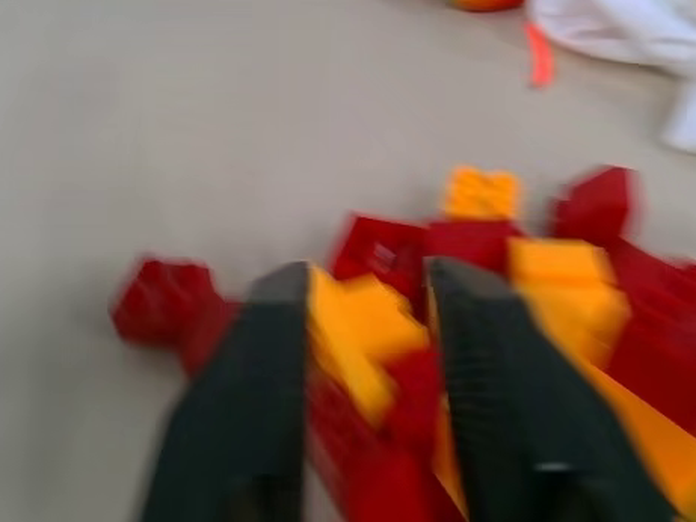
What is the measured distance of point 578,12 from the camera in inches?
16.22

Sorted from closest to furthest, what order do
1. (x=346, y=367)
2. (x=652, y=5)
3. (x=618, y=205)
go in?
(x=346, y=367)
(x=618, y=205)
(x=652, y=5)

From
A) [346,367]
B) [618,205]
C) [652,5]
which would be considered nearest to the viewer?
[346,367]

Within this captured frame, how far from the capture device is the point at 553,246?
198mm

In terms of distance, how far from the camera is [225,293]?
0.739 feet

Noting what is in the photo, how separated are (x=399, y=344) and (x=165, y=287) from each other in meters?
0.081

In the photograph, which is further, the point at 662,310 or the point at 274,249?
the point at 274,249

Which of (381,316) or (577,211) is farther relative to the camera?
(577,211)

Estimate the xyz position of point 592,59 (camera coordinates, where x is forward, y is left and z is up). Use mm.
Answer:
(416, -173, 143)

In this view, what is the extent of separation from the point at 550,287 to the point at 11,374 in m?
0.176

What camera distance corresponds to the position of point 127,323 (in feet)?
0.644

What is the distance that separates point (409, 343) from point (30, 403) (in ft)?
0.399

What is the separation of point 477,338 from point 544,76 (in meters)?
0.366

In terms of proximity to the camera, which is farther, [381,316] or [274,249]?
[274,249]

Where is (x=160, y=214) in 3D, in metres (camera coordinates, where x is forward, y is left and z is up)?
(0.263, 0.083, 0.021)

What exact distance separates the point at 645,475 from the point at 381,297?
0.394 ft

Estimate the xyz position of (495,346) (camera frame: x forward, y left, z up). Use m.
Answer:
(0.072, -0.018, -0.010)

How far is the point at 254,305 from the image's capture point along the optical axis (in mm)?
81

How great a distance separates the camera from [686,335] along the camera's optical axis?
165mm

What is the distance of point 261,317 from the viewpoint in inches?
3.06

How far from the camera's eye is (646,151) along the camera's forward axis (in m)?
0.315

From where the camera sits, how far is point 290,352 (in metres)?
0.072
